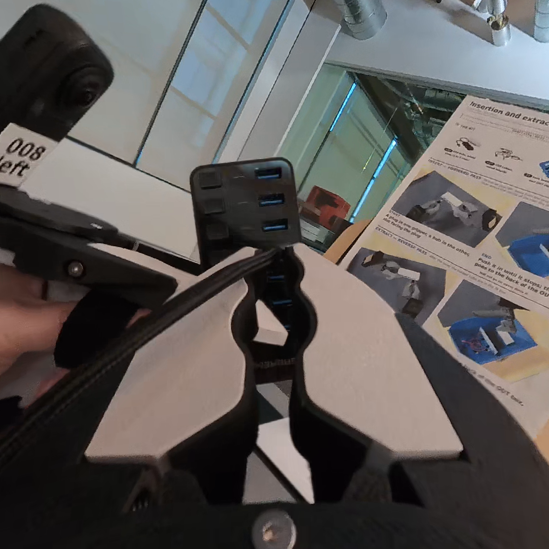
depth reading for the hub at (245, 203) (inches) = 7.1
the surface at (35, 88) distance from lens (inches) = 6.2
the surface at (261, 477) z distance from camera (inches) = 17.7
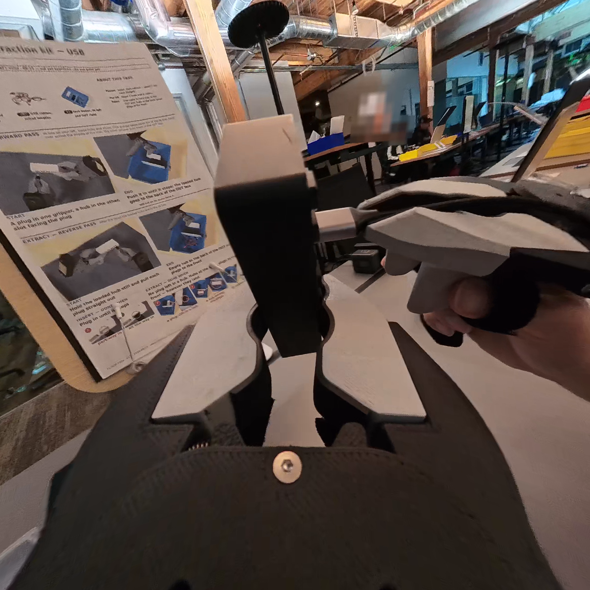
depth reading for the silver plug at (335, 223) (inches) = 4.3
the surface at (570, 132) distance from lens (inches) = 51.9
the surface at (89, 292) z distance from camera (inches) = 13.2
